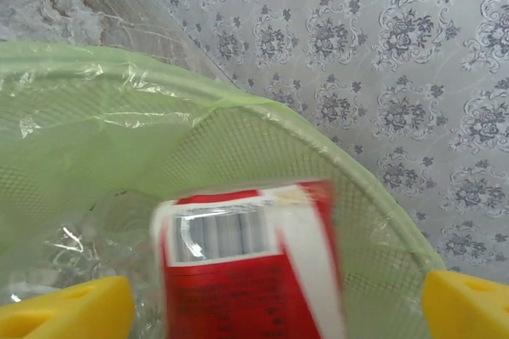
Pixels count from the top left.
- the green bag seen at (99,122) separation from fingertips: 3.6 inches
